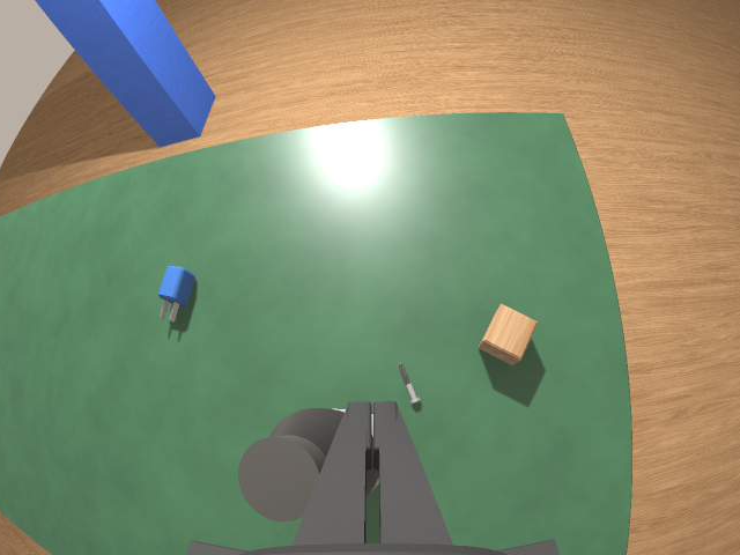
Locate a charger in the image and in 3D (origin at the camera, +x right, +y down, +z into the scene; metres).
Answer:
(175, 289), at (-0.167, 0.010, 0.284)

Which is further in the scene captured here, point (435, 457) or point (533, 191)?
point (533, 191)

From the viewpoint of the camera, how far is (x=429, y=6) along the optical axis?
6.184 feet

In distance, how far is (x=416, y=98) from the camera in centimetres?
156.0

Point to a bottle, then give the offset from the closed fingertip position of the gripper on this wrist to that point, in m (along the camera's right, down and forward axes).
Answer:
(291,464), offset (-0.026, 0.013, -0.015)

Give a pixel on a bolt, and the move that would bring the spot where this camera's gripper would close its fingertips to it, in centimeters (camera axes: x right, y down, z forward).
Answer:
(408, 384), offset (2.6, 2.6, 12.2)

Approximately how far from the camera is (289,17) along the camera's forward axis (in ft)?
6.853

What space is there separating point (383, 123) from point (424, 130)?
4.3 cm

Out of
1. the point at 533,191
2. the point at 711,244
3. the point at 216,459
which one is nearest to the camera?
the point at 216,459

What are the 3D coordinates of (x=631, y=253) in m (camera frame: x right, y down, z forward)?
(0.984, -0.089, 1.133)

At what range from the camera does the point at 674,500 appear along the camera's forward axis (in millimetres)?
786

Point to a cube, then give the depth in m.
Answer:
[508, 335], 0.222 m

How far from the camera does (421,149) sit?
320 millimetres

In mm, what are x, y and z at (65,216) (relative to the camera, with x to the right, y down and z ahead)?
(-440, -88, 396)

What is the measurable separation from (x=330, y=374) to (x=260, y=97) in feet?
6.270

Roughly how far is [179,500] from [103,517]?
115mm

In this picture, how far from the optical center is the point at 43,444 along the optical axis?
27.5 centimetres

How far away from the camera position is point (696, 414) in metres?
0.875

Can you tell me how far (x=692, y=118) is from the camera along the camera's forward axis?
1298 millimetres

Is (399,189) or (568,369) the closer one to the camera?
(568,369)

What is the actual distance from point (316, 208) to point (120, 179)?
0.297 meters
